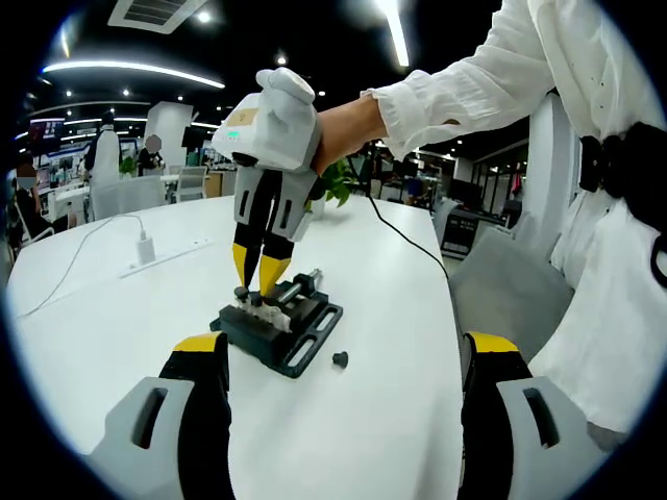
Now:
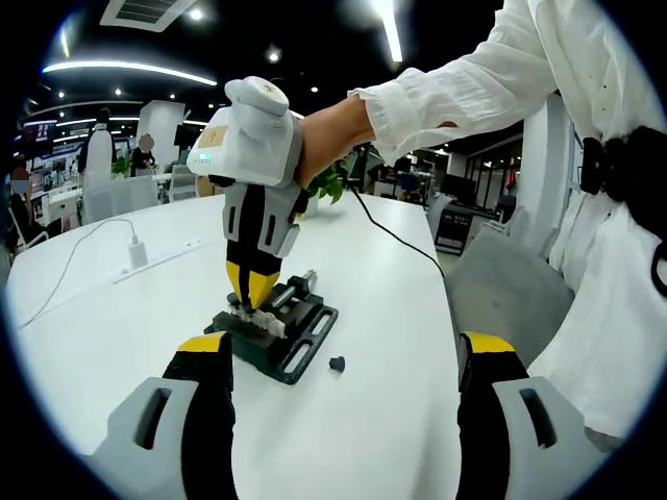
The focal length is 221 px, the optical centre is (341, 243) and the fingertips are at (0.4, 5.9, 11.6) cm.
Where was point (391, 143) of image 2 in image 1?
[400, 139]
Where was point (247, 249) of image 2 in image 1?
[259, 233]
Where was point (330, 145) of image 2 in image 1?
[346, 137]
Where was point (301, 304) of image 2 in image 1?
[307, 301]
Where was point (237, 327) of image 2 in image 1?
[242, 320]
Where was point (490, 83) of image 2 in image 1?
[488, 84]
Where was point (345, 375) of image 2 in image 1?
[348, 370]
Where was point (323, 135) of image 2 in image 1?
[340, 128]
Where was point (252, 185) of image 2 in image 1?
[269, 171]
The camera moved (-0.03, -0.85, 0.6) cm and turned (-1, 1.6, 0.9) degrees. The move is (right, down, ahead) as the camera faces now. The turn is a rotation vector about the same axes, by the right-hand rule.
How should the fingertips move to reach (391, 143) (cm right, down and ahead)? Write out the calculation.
Same point in image 1: (400, 139)
Lens distortion: small
With the camera's turn undone = (400, 139) rotated by (1, -1.6, -0.9) degrees = (392, 134)
Shift in y = 134 - 143 = -9 px, too small to triangulate
Estimated depth: about 18.6 cm
Right of the camera: about 4.6 cm
Down from the camera: about -9.3 cm
From the fingertips = (right, down, depth) - fingertips = (4.6, -9.3, 18.6) - (0.4, 5.9, 11.6) = (4.2, -15.2, 7.0) cm
Between the fingers? no
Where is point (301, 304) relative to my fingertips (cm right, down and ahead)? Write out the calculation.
Same point in image 1: (307, 301)
Lens distortion: small
With the camera's turn undone = (307, 301) rotated by (1, -1.6, -0.9) degrees = (302, 298)
Shift in y = 298 - 304 = -6 px, too small to triangulate
Estimated depth: about 29.5 cm
Right of the camera: about -5.5 cm
Down from the camera: about 8.5 cm
From the fingertips = (right, down, depth) - fingertips = (-5.5, 8.5, 29.5) - (0.4, 5.9, 11.6) = (-5.9, 2.6, 17.9) cm
Between the fingers? no
